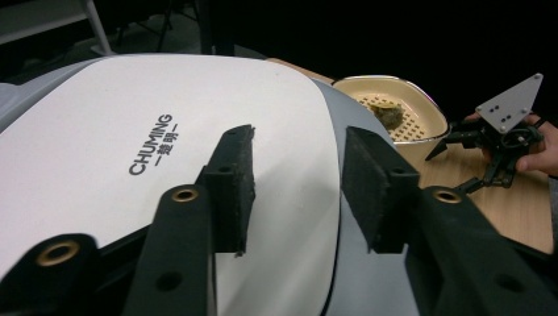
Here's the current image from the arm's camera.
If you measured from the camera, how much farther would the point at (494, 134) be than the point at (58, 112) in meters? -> Approx. 0.284 m
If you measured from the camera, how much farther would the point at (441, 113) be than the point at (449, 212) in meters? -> Approx. 0.305 m
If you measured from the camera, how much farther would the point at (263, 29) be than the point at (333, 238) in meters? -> Approx. 1.167 m
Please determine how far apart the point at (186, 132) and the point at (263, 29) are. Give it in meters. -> Approx. 1.268 m
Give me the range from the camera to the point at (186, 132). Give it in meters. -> Approx. 0.130 m
